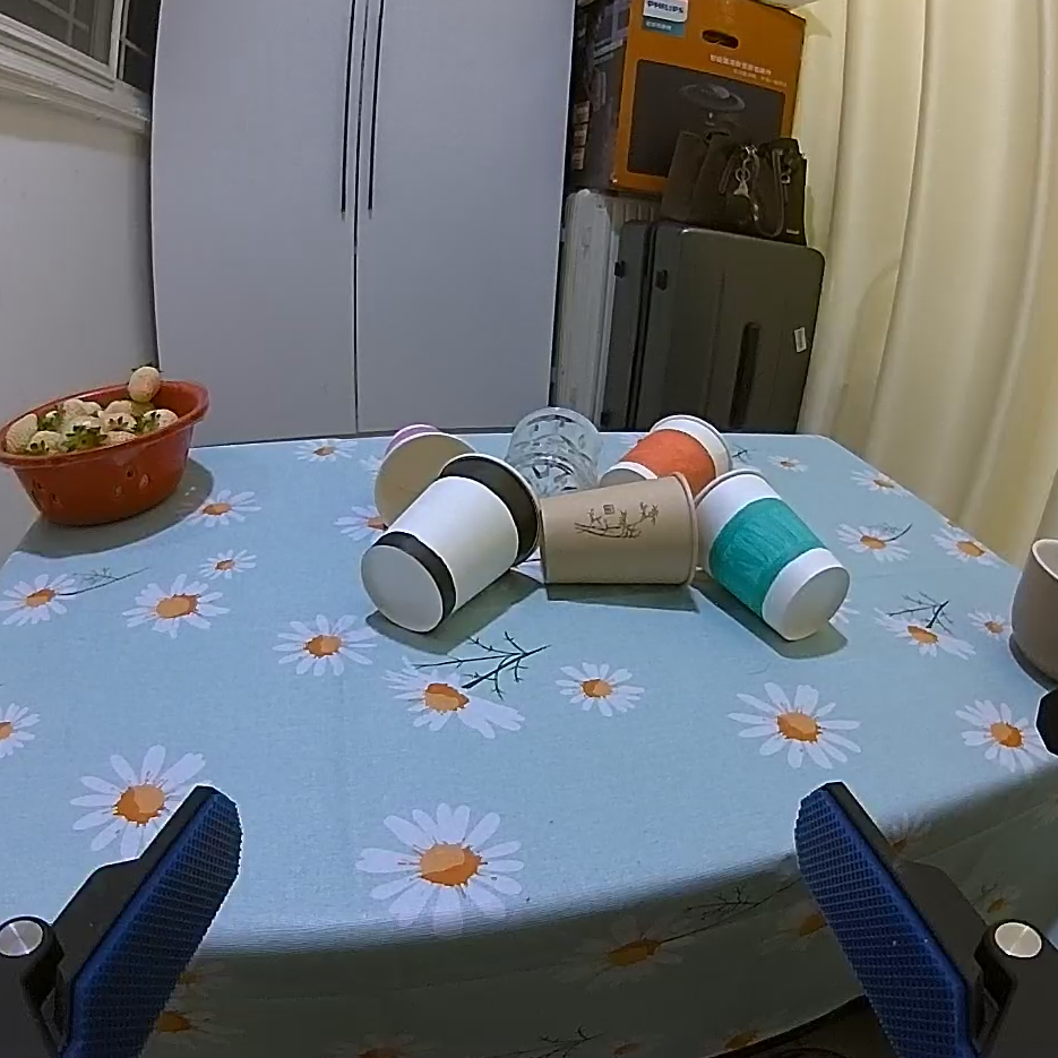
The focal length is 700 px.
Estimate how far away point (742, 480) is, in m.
0.408
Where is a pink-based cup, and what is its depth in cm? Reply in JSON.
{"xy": [413, 462], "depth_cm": 43.5}
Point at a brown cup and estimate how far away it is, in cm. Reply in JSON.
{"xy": [613, 544], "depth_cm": 39.5}
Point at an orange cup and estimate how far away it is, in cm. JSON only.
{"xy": [673, 454], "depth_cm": 47.7}
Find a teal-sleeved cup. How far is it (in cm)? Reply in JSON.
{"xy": [770, 556], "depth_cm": 37.4}
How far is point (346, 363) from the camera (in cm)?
162.8
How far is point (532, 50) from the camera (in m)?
1.298
